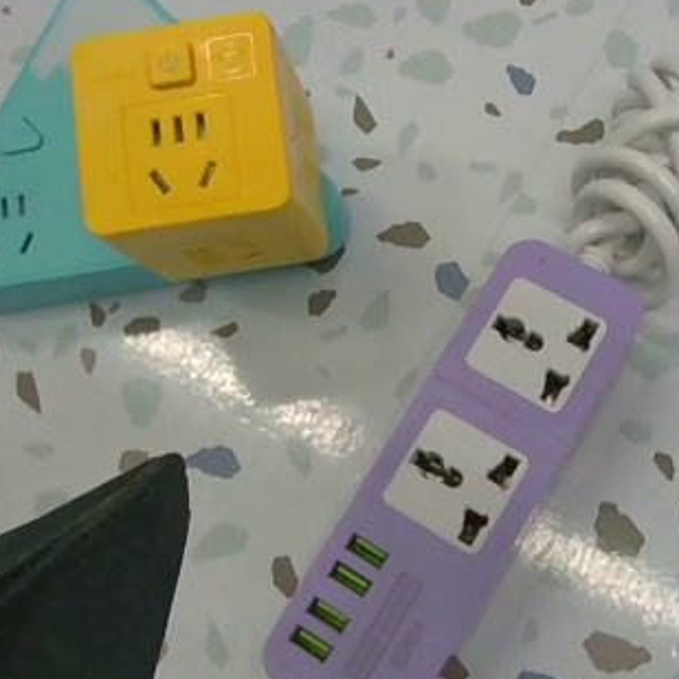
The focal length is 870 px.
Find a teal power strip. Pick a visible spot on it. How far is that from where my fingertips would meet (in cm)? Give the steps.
Where the fingertips would meet: pixel (435, 477), depth: about 14.9 cm
Teal power strip: pixel (9, 245), depth: about 30.0 cm
Forward = object depth - fingertip depth = 30.0 - 14.9 = 15.1 cm
Right of the fingertips: about -15.0 cm
Down from the fingertips: about -6.3 cm
Total distance = sqrt(forward^2 + right^2 + down^2) = sqrt(15.1^2 + (-15.0)^2 + (-6.3)^2) = 22.2 cm
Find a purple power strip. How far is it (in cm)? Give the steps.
Position in the image: (405, 579)
Edges: (385, 448), (522, 530)
Size in the image = sqrt((522 - 385)^2 + (530 - 448)^2) = 160 px
Physical size: about 4.8 cm
Distance from the camera = focal length * physical size / size in the image = 870 * 4.8 / 160 = 26.1 cm
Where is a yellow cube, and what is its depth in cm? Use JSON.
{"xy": [194, 119], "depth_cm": 23.9}
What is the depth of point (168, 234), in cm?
24.4
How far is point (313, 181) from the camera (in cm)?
26.9
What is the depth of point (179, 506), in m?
0.146
